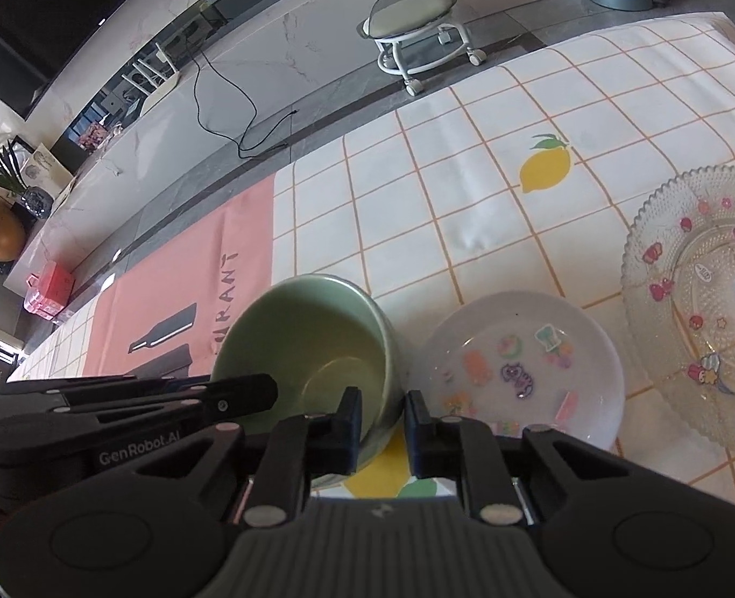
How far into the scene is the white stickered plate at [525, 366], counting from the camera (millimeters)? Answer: 166 mm
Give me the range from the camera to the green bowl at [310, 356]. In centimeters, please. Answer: 18.5 cm
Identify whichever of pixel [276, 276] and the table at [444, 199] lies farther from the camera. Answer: pixel [276, 276]
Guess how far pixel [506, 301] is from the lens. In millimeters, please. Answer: 177 mm
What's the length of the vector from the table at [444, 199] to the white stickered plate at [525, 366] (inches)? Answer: 4.5 in
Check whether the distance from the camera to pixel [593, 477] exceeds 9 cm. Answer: no
